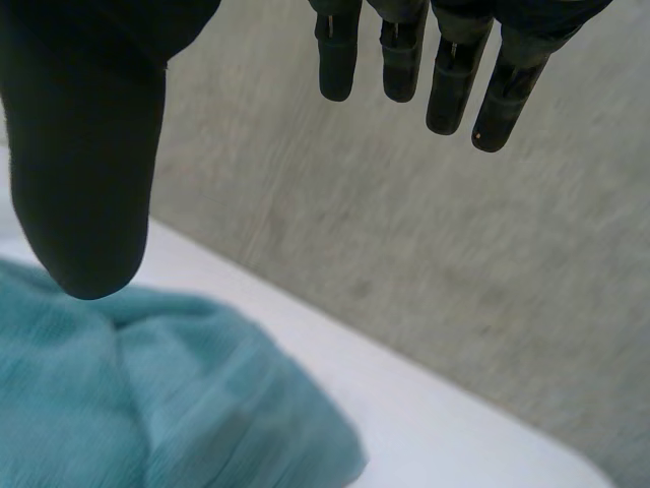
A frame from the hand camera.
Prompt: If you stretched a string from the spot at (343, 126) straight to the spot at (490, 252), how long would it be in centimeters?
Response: around 29.8 cm

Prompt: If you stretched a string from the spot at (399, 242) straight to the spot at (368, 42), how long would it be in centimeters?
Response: around 31.2 cm

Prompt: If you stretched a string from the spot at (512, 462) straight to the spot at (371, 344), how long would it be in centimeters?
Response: around 24.6 cm

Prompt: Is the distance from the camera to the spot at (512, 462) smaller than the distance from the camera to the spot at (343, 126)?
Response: yep

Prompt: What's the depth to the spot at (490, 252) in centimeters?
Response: around 60.0 cm

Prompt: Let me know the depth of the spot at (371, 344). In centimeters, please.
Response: around 65.1 cm

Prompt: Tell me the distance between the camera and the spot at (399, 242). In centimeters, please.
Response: around 63.7 cm

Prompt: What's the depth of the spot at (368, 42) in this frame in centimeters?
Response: around 60.9 cm

